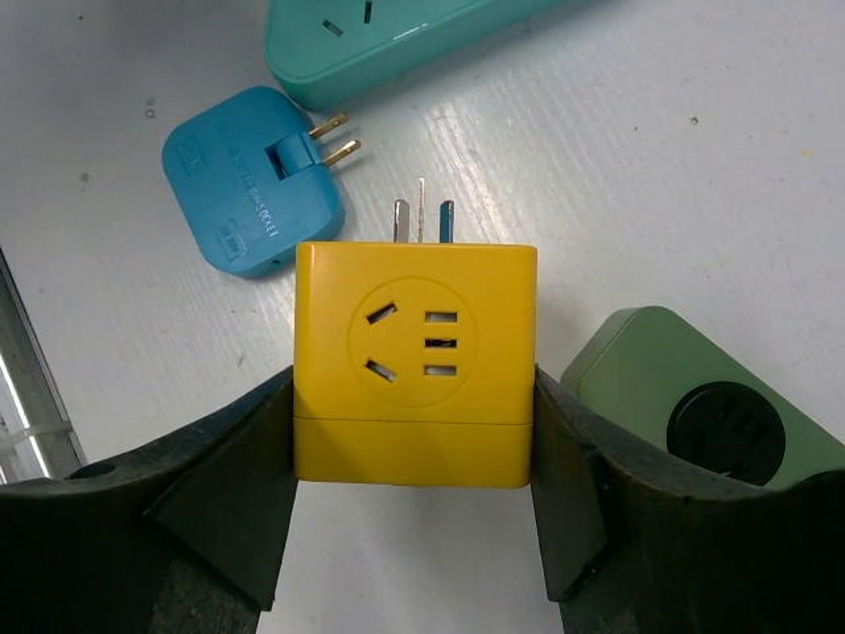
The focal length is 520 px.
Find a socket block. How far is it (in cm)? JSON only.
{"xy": [415, 336], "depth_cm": 12.2}
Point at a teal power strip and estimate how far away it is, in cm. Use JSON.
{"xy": [330, 49], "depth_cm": 18.3}
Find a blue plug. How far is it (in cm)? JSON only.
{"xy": [244, 164], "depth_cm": 19.7}
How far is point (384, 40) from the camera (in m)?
0.182
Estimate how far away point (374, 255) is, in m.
0.123
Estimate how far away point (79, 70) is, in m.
0.222
